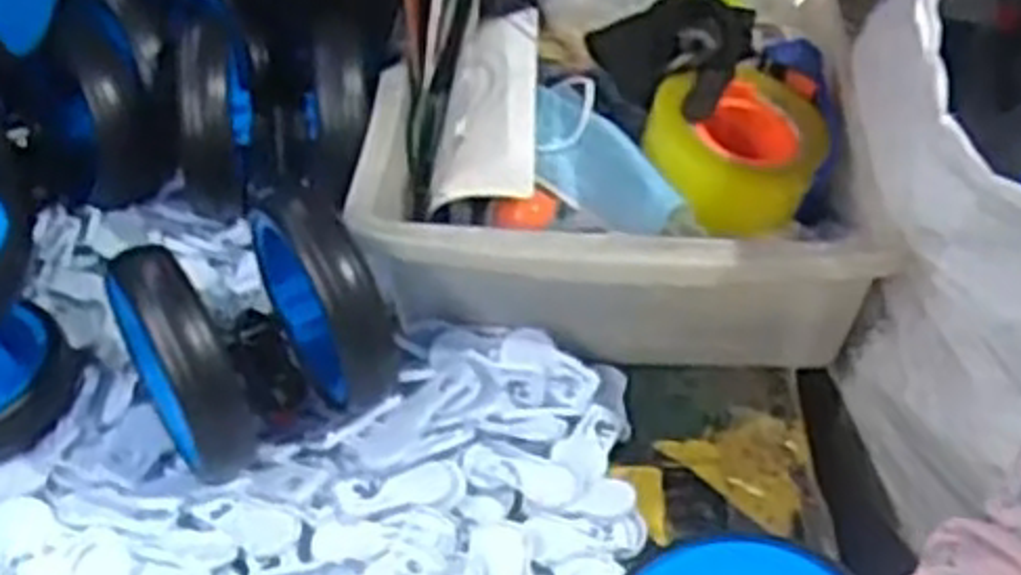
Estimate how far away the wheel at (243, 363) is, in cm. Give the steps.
Edges: (139, 384), (368, 267)
Real size ≈ 14.8 cm
Size in the image = √((368 − 139)² + (384 − 267)²) = 257 px
Focal length ≈ 1250 px
Depth = focal length × real size / size in the image = 1250 × 14.8 / 257 = 72.0 cm
